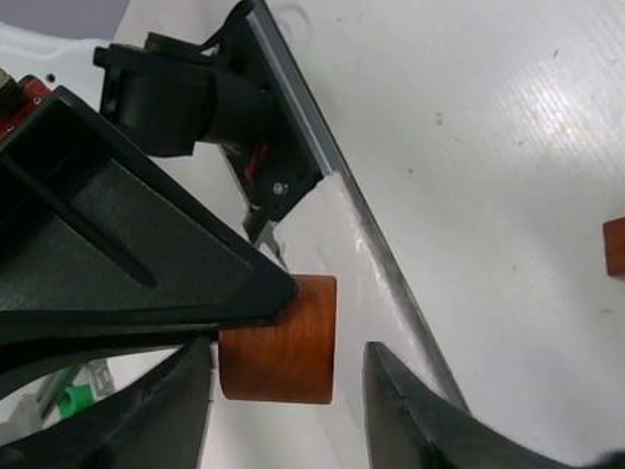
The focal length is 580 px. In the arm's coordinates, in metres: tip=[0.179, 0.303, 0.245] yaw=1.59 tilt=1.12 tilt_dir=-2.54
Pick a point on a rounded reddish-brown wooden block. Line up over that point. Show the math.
Rounded reddish-brown wooden block: pixel (281, 362)
Going straight down, the gripper lands at: (286, 351)
Error right in the picture ≈ 0.002 m
Error up in the picture ≈ -0.002 m
Picture right, in the arm's axes = (cos(yaw), sin(yaw)) = (cos(1.59), sin(1.59)) = (-0.019, 1.000)
Picture up, in the arm's axes = (-sin(yaw), cos(yaw)) = (-1.000, -0.019)
Move = error right × picture right + error up × picture up = 0.002 × (-0.019, 1.000) + (-0.002) × (-1.000, -0.019) = (0.002, 0.002) m
Target = tip + move = (0.179, 0.303) + (0.002, 0.002) = (0.181, 0.305) m
Distance to move = √(0.002² + 0.002²) = 0.003 m
Lined up before moving (within 0.02 m)? 0.003 < 0.02, so yes
